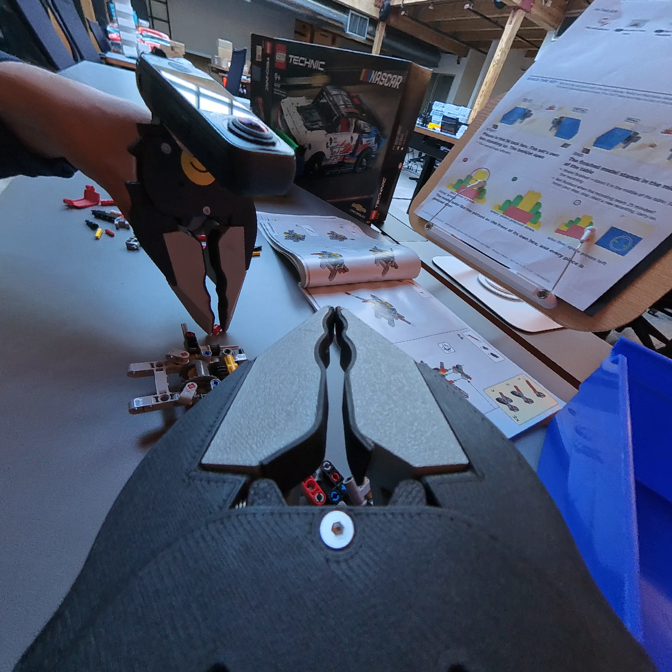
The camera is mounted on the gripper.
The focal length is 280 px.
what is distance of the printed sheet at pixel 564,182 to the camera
Depth: 35.4 cm.
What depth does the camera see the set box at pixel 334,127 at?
59.9 cm from the camera.
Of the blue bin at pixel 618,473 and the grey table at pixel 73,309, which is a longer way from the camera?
The grey table sits farther back.
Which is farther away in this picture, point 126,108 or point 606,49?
That would be point 606,49.
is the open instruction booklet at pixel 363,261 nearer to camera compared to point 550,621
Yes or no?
No.
